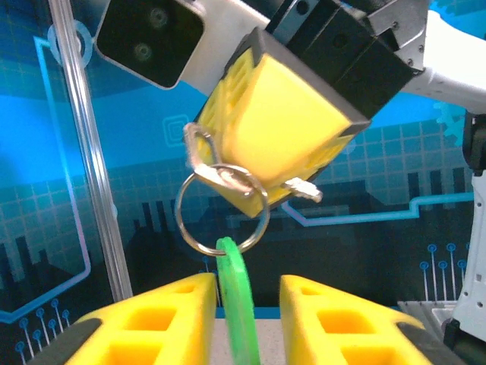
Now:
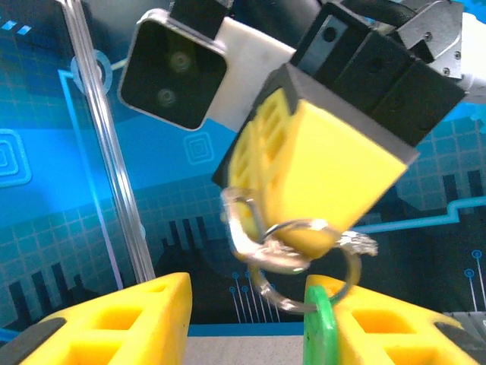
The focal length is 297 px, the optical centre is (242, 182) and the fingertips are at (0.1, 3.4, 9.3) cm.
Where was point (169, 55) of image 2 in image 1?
[148, 9]
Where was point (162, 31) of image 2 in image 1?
out of view
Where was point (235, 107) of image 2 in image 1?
[210, 71]
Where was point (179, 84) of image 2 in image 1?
[156, 40]
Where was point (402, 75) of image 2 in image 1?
[362, 52]
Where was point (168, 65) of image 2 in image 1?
[146, 19]
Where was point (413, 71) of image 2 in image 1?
[372, 48]
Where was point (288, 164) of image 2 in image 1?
[245, 105]
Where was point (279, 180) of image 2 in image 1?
[236, 119]
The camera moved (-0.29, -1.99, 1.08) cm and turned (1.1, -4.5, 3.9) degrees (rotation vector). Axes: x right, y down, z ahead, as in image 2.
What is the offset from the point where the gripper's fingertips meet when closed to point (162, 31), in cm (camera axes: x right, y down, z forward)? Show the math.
In image 1: out of view, so can't triangulate
Depth by eye ≈ 12.2 cm
Right of the camera = (x - centre x) · depth / focal length = (162 - 242) · 12.2 / 297 = -3.3 cm
Down from the camera = (y - centre y) · depth / focal length = (31 - 182) · 12.2 / 297 = -6.2 cm
From the fingertips = (right, down, depth) - fingertips = (-3.3, -6.2, 12.2) - (0.1, 3.4, 9.3) = (-3.4, -9.6, 2.9) cm
Between the fingers? no
